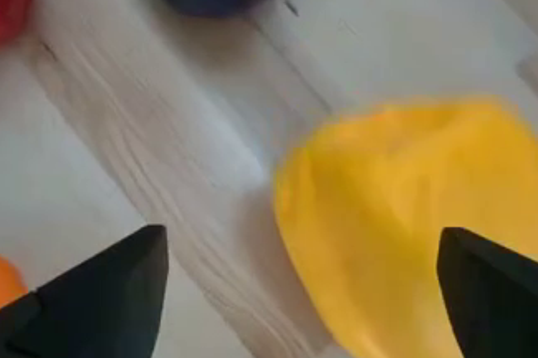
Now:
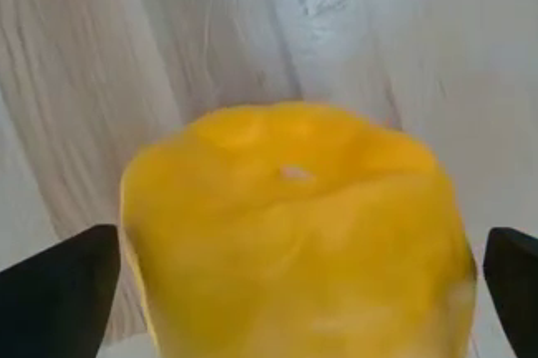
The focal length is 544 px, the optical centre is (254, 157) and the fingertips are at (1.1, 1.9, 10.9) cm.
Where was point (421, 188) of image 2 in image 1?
[486, 118]
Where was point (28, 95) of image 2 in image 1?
[157, 203]
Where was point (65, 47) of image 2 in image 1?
[171, 157]
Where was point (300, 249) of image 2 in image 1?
[433, 173]
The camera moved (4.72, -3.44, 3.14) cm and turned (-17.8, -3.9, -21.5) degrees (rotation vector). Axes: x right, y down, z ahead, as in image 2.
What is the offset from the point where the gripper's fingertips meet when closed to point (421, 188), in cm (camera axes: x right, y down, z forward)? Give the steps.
Same point in image 1: (486, 118)
Lens distortion: small
Corrected for the turn = (486, 118) rotated by (17.8, 3.9, 21.5) degrees = (574, 45)
Shift in x = 574 - 421 = 153 px
Pixels from centre = 574 - 254 = 320 px
Depth = (focal length · move right - pixels from centre · move ahead) / shift = (544 · 4.72 - 320 · 3.14) / 153 = (2567.68 - 1004.8) / 153 = 1562.88 / 153 = 10.2 cm
Right of the camera = (x - centre x) · depth / focal length = (421 - 254) · 10.2 / 544 = 3.1 cm
Down from the camera = (y - centre y) · depth / focal length = (188 - 157) · 10.2 / 544 = 0.6 cm
Offset = (right, down, depth) - fingertips = (3.1, 0.6, 10.2) - (1.1, 1.9, 10.9) = (2.0, -1.3, -0.7) cm
Between the fingers? maybe
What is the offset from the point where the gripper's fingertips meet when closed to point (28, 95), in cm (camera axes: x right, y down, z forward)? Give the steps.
Same point in image 1: (157, 203)
Lens distortion: small
Corrected for the turn = (157, 203) rotated by (17.8, 3.9, 21.5) degrees = (214, 3)
Shift in x = 214 - 28 = 186 px
Pixels from centre = 214 - 254 = -40 px
Depth = (focal length · move right - pixels from centre · move ahead) / shift = (544 · 4.72 - (-40) · 3.14) / 186 = (2567.68 - (-125.6)) / 186 = 2693.28 / 186 = 14.5 cm
Right of the camera = (x - centre x) · depth / focal length = (28 - 254) · 14.5 / 544 = -6.0 cm
Down from the camera = (y - centre y) · depth / focal length = (95 - 157) · 14.5 / 544 = -1.7 cm
Offset = (right, down, depth) - fingertips = (-6.0, -1.7, 14.5) - (1.1, 1.9, 10.9) = (-7.1, -3.6, 3.6) cm
Between the fingers? no
